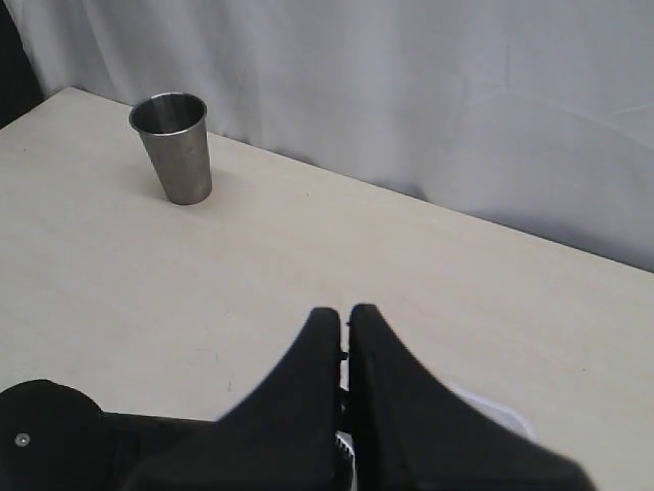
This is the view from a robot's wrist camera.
Of the two, the surface at (609,396) and the surface at (150,194), the one nearest the camera is the surface at (609,396).
The estimated depth of the surface at (243,310) from the camera is 56.6 centimetres.
The estimated depth of the surface at (268,34) from the camera is 62.0 centimetres.
In this photo, of the surface at (636,94) and the surface at (270,154), the more distant one is the surface at (270,154).
In camera coordinates, the surface at (539,124) has a depth of 55.6 centimetres.
Between the surface at (268,34) and the surface at (150,194), the distance is 26.4 centimetres.
